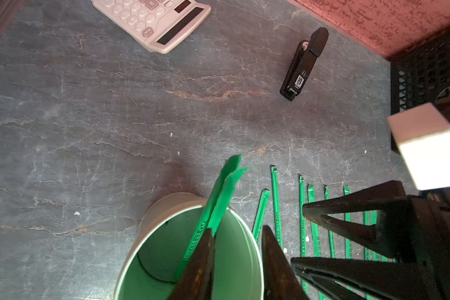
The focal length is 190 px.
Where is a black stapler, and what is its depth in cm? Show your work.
Position in the image: (308, 50)
Edge pixels: (284, 96), (321, 27)
Size in the image = sqrt((321 - 284)**2 + (96 - 27)**2) = 78 px
Actual size ~ 15.2 cm
Depth = focal length * actual size / size in the image = 190 * 15.2 / 78 = 37.0 cm
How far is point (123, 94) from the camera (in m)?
0.28
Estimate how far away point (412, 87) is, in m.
0.49
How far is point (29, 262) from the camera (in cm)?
21.4
